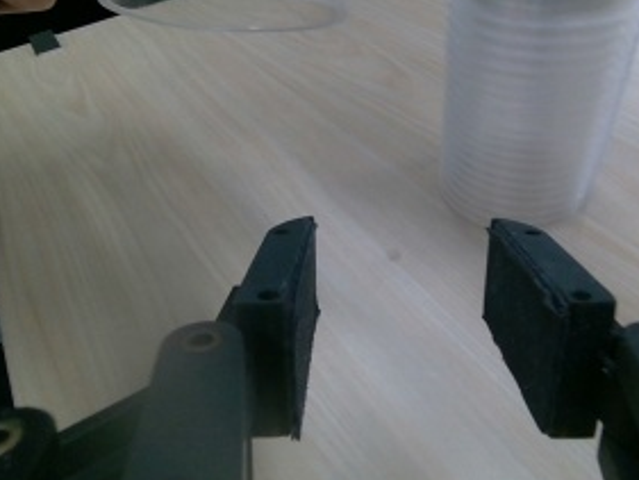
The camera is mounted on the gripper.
For this image, determine the depth of pixel (x=537, y=340). (Unit: inches)

3.1 inches

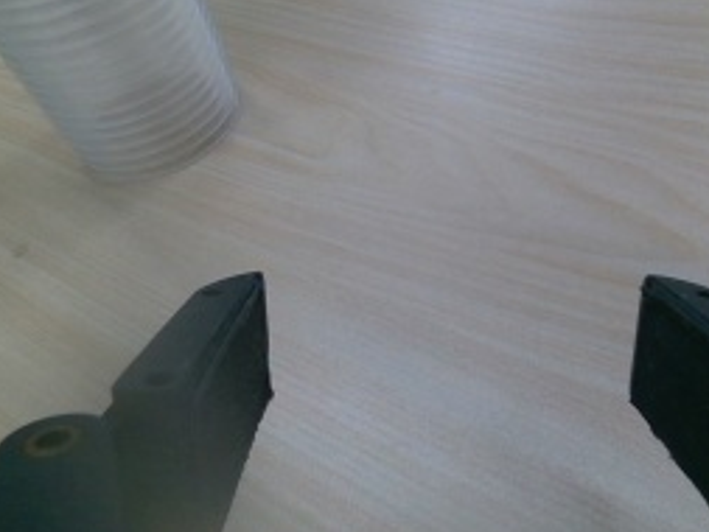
For this image, determine the depth of pixel (x=292, y=26). (Unit: inches)

11.1 inches

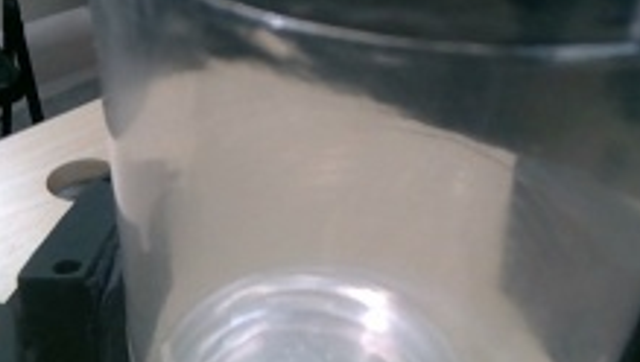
For this image, determine the depth of pixel (x=13, y=159). (Unit: inches)

17.4 inches

